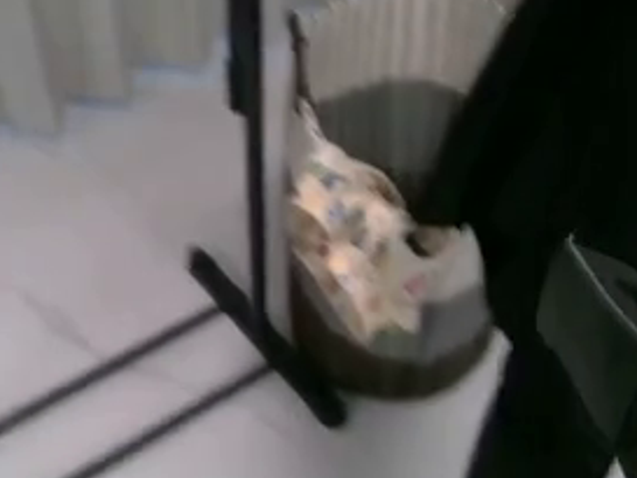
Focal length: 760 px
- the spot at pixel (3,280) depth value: 1.3 meters.
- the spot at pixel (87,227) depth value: 1.4 meters.
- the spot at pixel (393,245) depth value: 0.8 meters.
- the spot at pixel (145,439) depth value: 1.1 meters.
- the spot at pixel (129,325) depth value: 1.2 meters.
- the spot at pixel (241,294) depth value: 1.2 meters.
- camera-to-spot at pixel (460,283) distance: 0.9 meters.
